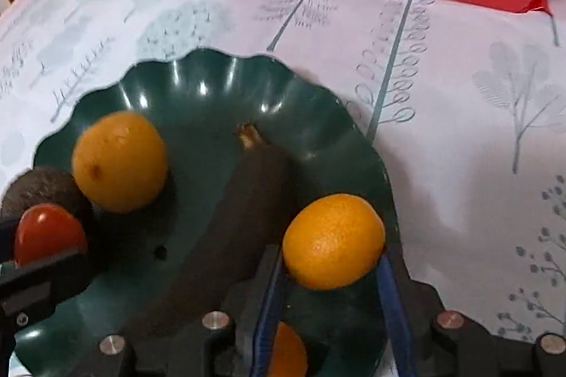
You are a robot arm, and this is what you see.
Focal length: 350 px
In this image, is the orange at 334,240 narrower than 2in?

Yes

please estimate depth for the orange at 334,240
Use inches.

4.2in

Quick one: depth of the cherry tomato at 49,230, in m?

0.103m

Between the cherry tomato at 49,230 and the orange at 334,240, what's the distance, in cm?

11.3cm

